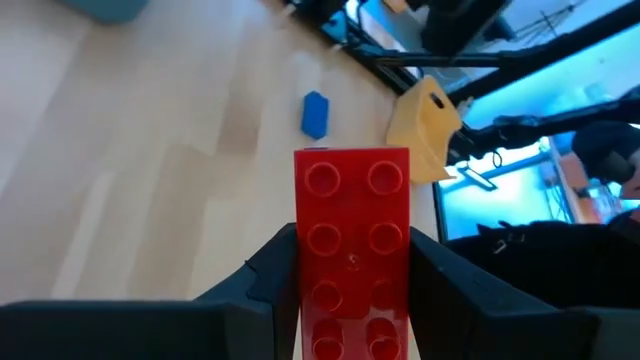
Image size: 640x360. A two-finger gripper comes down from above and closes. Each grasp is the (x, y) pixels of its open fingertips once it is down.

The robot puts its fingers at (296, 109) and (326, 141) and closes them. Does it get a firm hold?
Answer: Yes

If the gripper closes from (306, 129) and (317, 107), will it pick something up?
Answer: No

